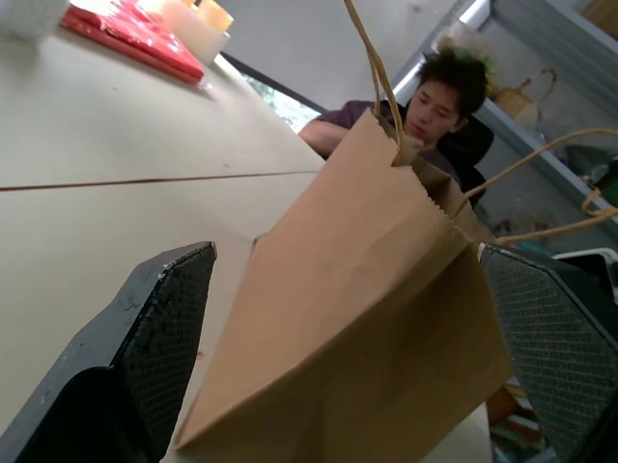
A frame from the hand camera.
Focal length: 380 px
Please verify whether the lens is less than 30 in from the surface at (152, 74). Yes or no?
Yes
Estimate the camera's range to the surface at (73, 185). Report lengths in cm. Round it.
24 cm
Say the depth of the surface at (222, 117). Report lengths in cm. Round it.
53 cm
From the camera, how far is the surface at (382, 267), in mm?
122 mm
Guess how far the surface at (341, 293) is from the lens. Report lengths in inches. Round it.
5 in
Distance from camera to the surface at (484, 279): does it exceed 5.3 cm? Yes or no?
Yes
